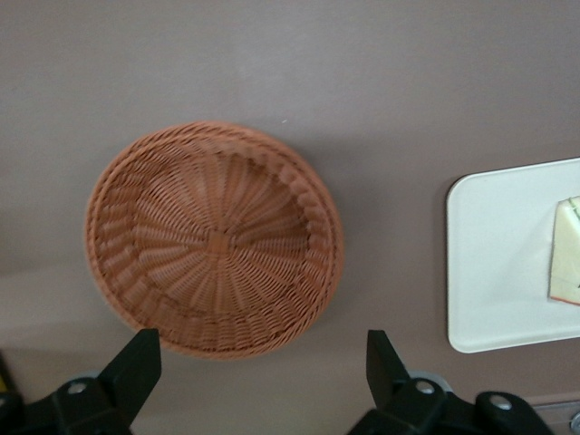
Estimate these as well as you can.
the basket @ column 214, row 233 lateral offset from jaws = 8.3 centimetres left.
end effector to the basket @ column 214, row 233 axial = 27.5 centimetres.
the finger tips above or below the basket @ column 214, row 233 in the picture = Below.
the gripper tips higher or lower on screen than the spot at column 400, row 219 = Lower.
